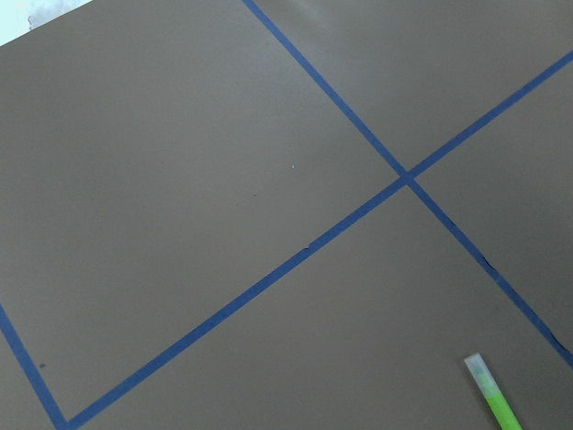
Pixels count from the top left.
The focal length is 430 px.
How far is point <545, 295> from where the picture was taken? 427 millimeters.
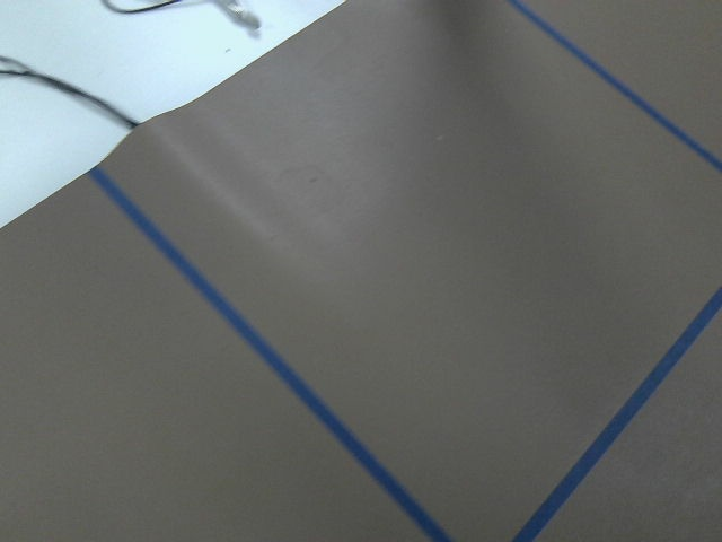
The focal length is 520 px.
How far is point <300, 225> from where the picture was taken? 400 millimeters.
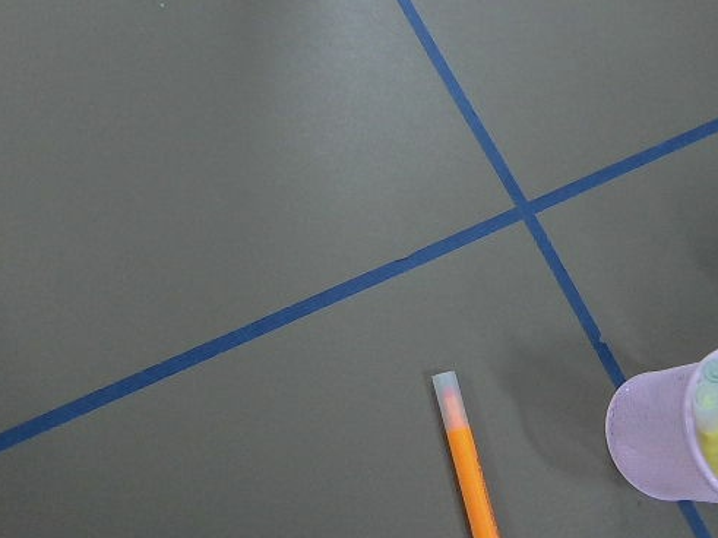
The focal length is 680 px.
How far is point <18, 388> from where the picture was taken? 410 millimeters.
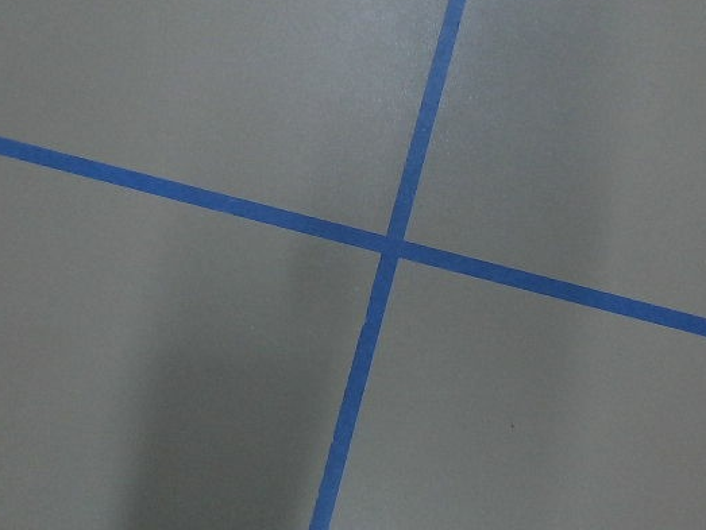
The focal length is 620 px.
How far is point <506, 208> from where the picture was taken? 354 millimeters.
